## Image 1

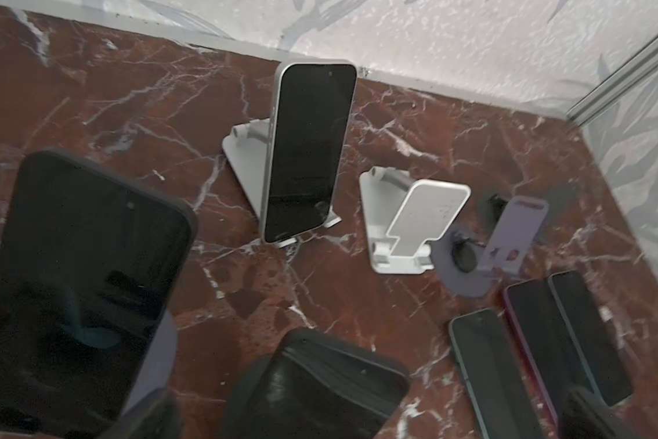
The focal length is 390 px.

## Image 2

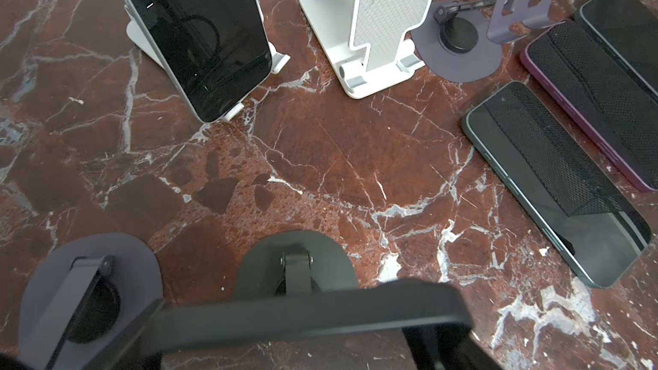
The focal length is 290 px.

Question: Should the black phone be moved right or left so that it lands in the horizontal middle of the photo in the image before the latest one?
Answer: left

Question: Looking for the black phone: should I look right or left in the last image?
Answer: right

